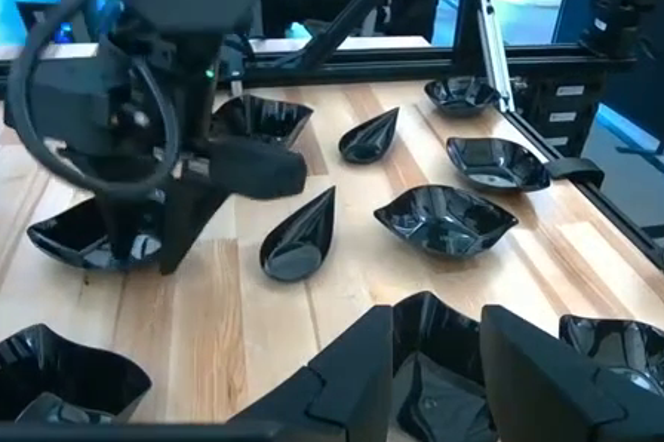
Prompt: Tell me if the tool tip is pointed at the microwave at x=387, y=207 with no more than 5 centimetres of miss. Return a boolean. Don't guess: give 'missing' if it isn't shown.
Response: missing

Prompt: Locate a teardrop plate with one point. Don't guess: give 'missing' if it isn't shown.
Response: x=297, y=233

Prompt: Robot, how far are your fingertips from the wavy plate at x=437, y=398? Round it. Spell it out. Don't guess: give 'missing' if it isn't shown.
Response: eighteen centimetres

